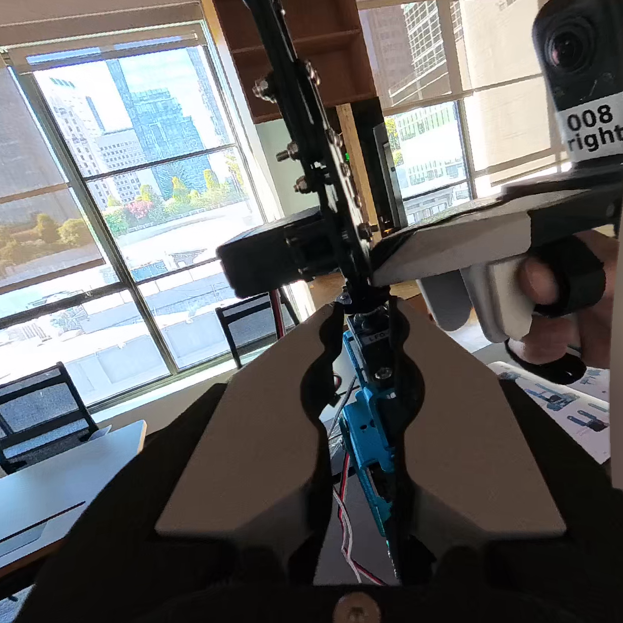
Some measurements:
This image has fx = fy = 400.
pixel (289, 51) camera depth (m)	0.125
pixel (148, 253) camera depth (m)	3.445
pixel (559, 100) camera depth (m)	0.201
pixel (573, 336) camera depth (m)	0.193
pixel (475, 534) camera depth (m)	0.058
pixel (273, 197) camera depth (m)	3.045
